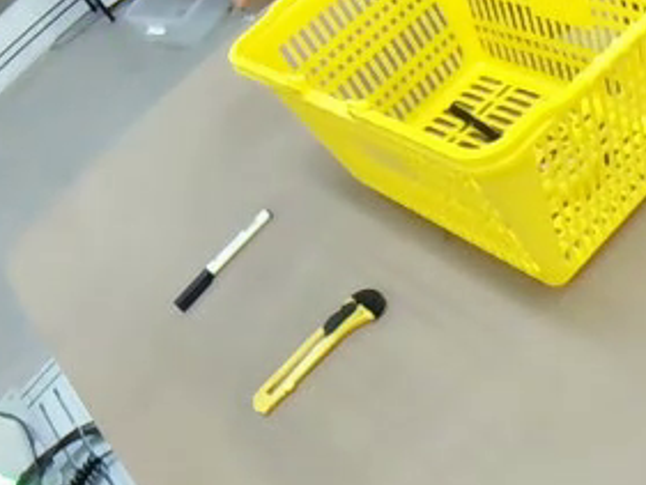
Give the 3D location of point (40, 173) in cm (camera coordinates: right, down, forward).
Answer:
(-115.2, -29.9, 328.2)

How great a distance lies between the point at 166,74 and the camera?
10.700 feet

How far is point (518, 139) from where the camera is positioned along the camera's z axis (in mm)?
488

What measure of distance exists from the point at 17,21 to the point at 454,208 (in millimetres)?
3967

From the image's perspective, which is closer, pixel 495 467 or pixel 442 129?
pixel 495 467

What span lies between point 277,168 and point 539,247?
0.410m

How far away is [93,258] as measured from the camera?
1.002m

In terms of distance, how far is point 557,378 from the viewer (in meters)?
0.589

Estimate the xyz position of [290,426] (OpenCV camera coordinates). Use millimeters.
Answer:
(-28, 151, 683)

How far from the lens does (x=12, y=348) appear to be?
2589mm

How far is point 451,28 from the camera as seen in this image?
0.837 metres

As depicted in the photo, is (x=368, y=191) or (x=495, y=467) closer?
(x=495, y=467)

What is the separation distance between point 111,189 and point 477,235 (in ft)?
1.946

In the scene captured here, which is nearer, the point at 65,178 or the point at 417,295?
the point at 417,295

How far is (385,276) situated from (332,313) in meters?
0.058

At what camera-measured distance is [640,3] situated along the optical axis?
618 millimetres

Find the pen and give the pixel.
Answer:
[474, 122]

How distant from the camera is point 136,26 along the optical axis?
363.0cm
